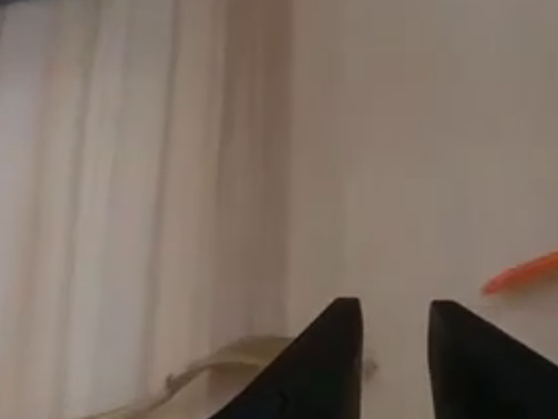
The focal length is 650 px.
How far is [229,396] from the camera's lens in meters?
0.200

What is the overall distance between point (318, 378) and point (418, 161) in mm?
130

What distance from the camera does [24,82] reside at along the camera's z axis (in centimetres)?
28.4

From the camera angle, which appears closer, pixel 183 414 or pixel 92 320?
pixel 183 414

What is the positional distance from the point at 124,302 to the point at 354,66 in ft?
0.370

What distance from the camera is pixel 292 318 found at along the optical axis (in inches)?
7.78

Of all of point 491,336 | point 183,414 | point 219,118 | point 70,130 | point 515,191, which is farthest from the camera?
point 70,130

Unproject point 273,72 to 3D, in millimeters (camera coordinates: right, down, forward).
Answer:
(-1, -48, 228)

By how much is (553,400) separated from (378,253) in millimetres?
125

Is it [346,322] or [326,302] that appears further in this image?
[326,302]

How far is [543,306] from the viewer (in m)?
0.166

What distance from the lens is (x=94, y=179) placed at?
0.251m

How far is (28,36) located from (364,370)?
0.210 meters

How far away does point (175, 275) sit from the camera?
0.728 ft

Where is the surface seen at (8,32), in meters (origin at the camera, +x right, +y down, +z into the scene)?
(-0.119, -0.078, 0.299)

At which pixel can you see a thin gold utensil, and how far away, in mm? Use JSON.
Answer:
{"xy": [153, 398], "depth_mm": 212}

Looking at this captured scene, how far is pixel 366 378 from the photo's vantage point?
0.597ft

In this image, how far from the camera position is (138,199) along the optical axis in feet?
0.783
